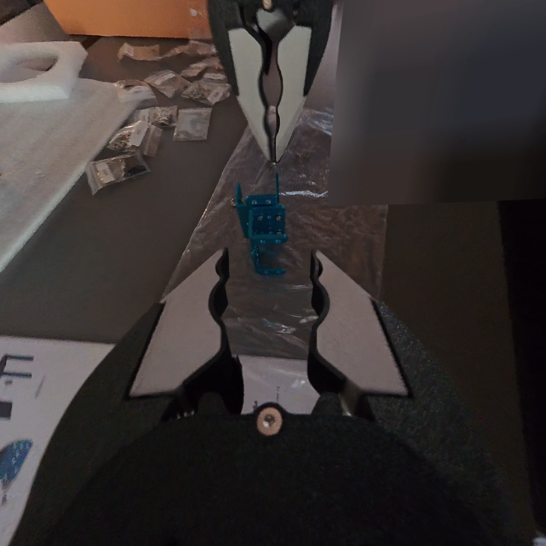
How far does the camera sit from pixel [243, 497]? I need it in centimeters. ~4.1 cm
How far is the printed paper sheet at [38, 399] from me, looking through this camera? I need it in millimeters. ~160 mm
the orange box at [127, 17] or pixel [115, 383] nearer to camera pixel [115, 383]
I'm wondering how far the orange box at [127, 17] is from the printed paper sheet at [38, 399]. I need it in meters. ~0.505 m
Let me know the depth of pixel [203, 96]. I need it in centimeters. ~30.0 cm
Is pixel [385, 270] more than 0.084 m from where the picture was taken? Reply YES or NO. YES
